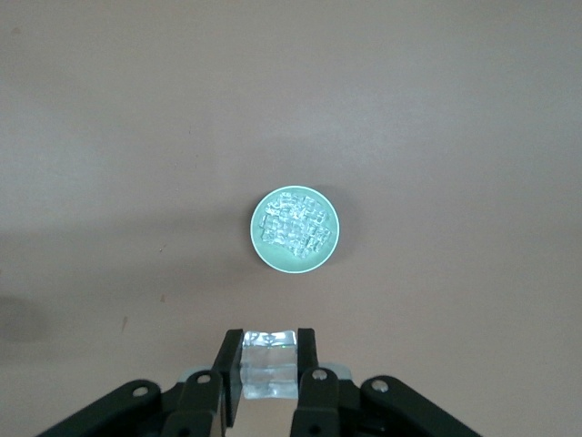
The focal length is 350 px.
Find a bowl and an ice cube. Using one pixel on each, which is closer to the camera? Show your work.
Bowl: at (264, 248), depth: about 55.6 cm
Ice cube: at (269, 365), depth: about 13.7 cm
Comparison: 13.7 < 55.6
Answer: ice cube
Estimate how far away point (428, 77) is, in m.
0.552
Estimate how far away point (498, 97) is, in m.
0.556
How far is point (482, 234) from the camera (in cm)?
59.0
